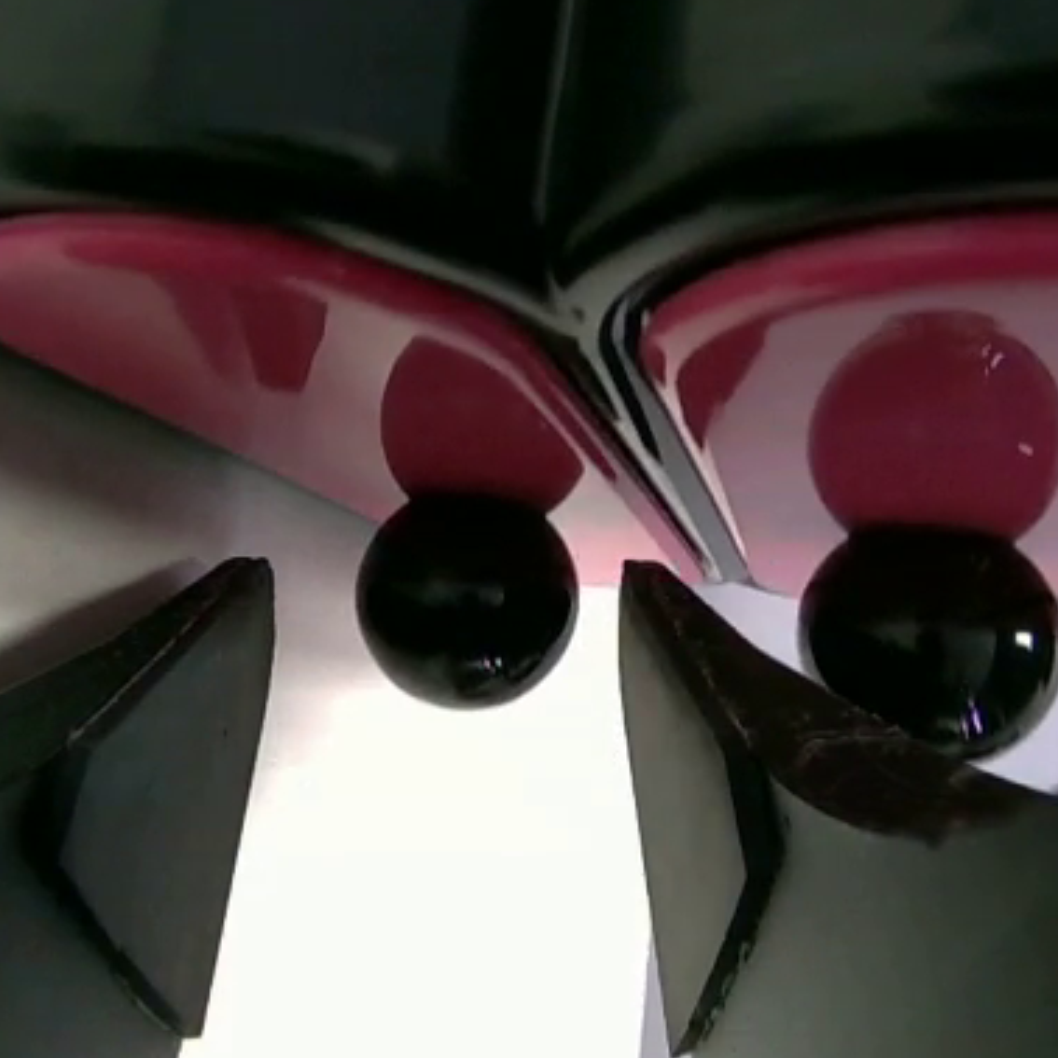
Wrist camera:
[request] I'm about to grab the black round knob at pixel x=466, y=580. How wide is it?
[reply] 0.030 m
[request] What's the z-distance of the black round knob at pixel x=466, y=580 from the camera?
[reply] 0.141 m
